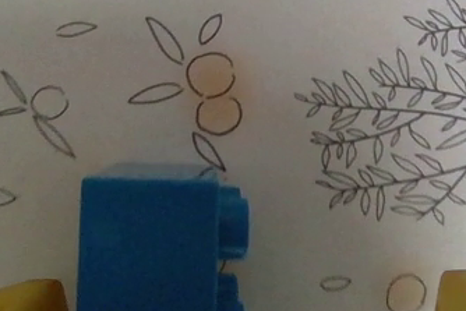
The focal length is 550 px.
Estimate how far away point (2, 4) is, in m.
0.105
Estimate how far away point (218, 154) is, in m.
0.107
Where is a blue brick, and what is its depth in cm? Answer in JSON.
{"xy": [151, 306], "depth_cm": 7.4}
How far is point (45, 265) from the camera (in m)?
0.103
